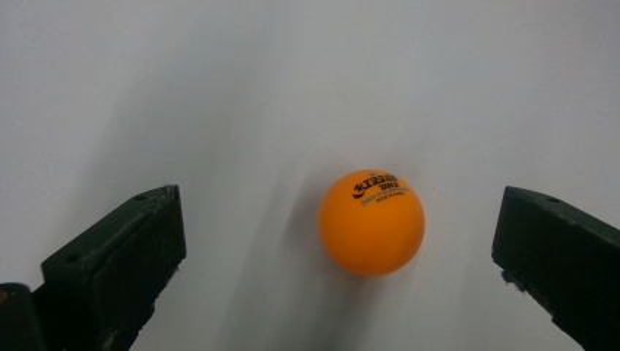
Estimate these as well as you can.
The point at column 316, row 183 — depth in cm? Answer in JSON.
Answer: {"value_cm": 15.3}
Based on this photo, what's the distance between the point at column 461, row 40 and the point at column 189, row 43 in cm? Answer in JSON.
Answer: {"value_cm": 14.3}
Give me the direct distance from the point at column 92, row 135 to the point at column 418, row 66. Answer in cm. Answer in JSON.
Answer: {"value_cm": 17.1}
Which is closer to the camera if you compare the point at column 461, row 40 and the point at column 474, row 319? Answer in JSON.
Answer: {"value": "point at column 474, row 319"}
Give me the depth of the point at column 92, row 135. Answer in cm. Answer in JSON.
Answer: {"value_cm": 16.2}
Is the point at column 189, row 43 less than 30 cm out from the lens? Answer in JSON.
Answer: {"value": true}
